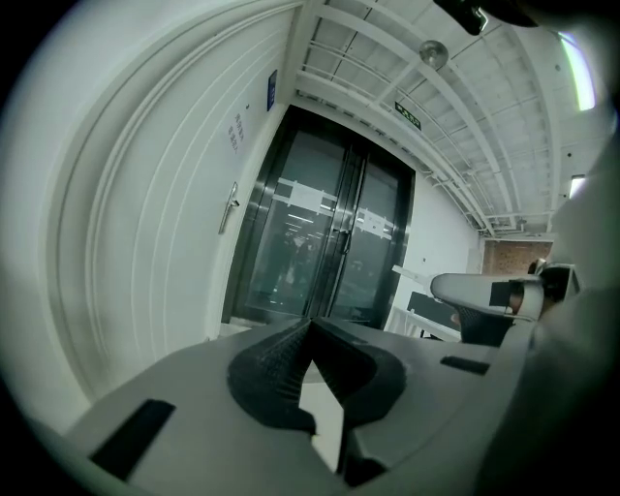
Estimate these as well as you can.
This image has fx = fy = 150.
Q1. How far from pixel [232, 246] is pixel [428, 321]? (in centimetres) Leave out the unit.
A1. 197

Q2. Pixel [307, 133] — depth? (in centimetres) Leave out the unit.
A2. 142

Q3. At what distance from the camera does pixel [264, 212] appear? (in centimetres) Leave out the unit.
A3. 132

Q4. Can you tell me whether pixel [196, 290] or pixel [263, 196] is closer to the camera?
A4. pixel [196, 290]

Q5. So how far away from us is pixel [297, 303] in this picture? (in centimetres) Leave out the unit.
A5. 145

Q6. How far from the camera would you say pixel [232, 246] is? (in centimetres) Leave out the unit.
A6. 105

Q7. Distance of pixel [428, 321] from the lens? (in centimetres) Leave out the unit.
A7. 116

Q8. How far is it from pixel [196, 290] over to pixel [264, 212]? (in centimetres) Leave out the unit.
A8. 90

